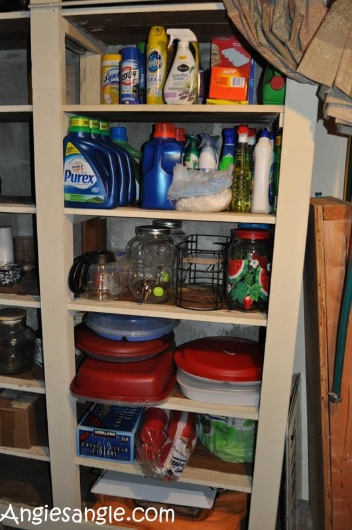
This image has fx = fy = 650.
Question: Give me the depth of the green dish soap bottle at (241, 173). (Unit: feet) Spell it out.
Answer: six feet

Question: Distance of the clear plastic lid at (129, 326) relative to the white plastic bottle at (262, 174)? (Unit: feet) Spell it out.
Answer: two feet

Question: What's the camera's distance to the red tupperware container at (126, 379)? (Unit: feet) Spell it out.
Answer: seven feet

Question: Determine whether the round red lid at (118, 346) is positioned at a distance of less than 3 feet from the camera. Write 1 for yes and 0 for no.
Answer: 0

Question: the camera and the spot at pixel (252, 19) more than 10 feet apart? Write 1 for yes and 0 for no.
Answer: 0

